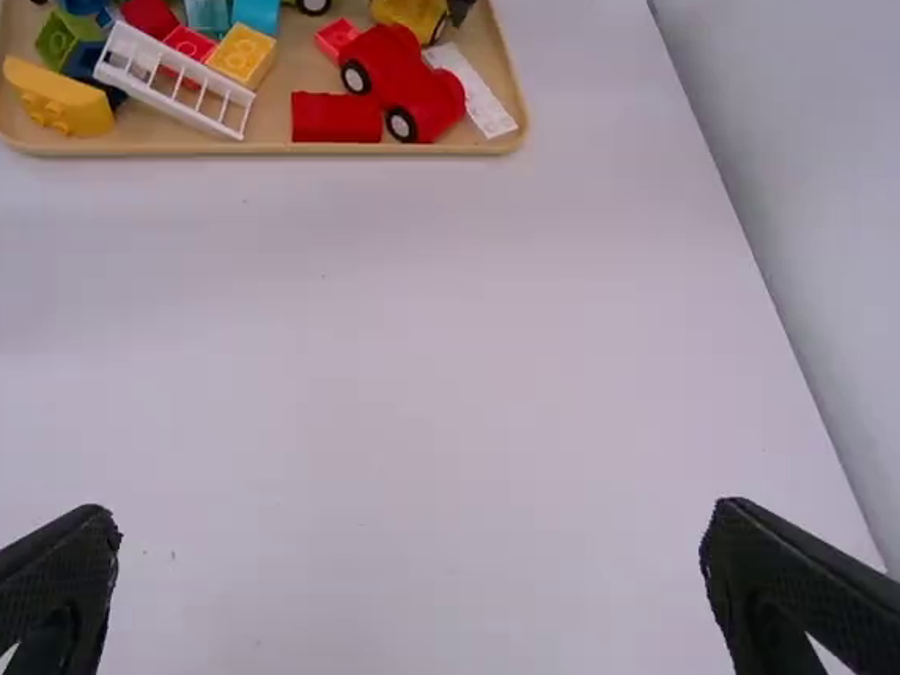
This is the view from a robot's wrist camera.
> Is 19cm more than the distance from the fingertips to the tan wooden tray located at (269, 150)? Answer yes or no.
no
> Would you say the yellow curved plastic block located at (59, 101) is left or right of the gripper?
left
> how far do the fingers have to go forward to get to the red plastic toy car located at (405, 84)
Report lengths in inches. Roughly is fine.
around 16in
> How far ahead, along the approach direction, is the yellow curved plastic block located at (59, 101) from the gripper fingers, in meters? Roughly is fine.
around 0.32m
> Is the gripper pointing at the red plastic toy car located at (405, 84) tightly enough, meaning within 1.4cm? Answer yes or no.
no
